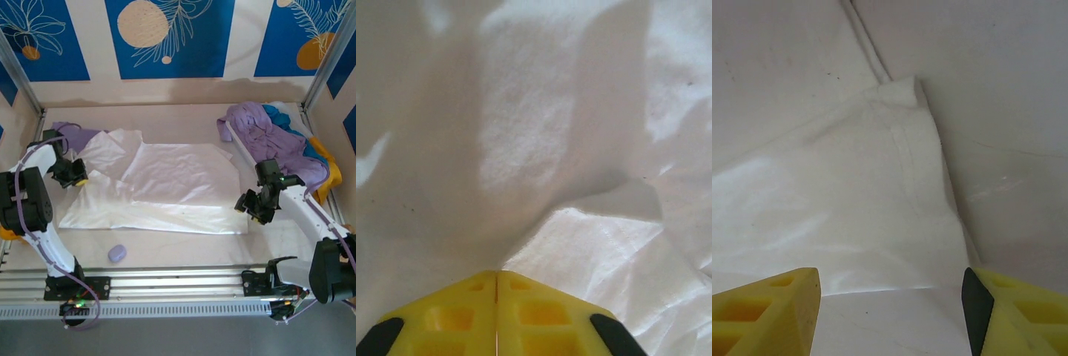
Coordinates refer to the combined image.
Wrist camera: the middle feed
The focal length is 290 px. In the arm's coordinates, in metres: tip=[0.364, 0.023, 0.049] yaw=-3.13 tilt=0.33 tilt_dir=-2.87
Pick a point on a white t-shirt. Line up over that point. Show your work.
White t-shirt: at (536, 133)
Where the gripper would land: (475, 241)
Gap right in the picture ≈ 0.023 m
Gap up in the picture ≈ 0.044 m
Picture right, in the arm's axes = (cos(yaw), sin(yaw)) = (cos(-3.13), sin(-3.13)) = (-1.000, -0.012)
Picture up, in the arm's axes = (-sin(yaw), cos(yaw)) = (0.012, -1.000)
Move = gap right × picture right + gap up × picture up = 0.023 × (-1.000, -0.012) + 0.044 × (0.012, -1.000) = (-0.022, -0.044) m
Target = tip + move = (0.364, 0.023) + (-0.022, -0.044) = (0.342, -0.021) m
Distance to move = √((-0.022)² + (-0.044)²) = 0.049 m
Already lined up (within 0.02 m)? 0.049 ≥ 0.02, so no
